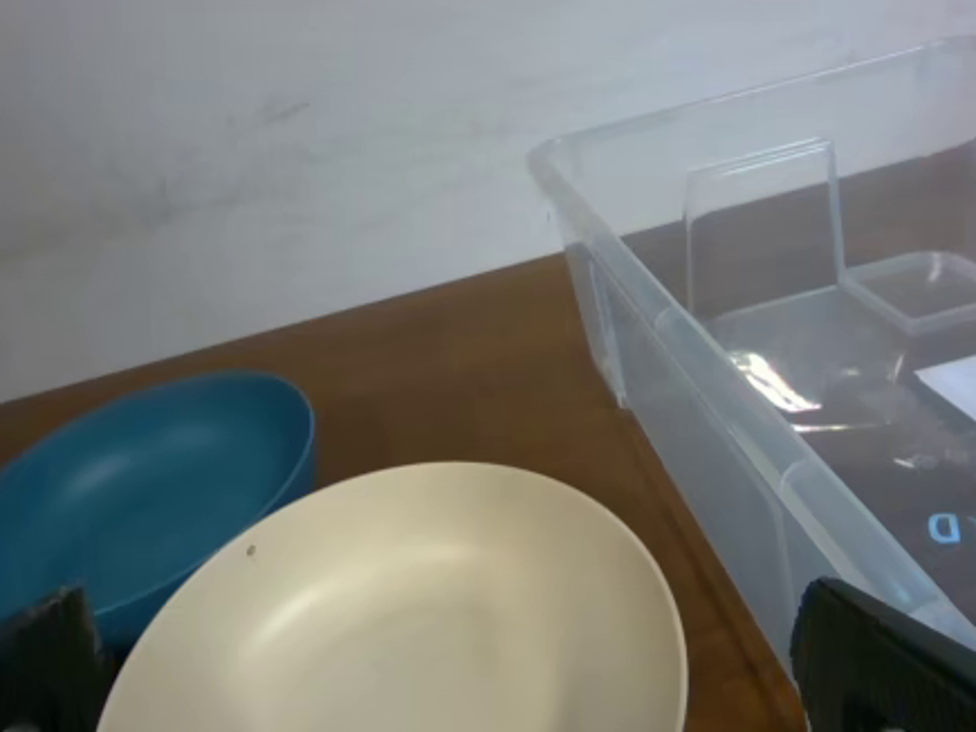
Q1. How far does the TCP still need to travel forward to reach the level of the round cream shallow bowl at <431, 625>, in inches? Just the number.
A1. 6.3

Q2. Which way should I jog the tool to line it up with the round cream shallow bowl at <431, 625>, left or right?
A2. left

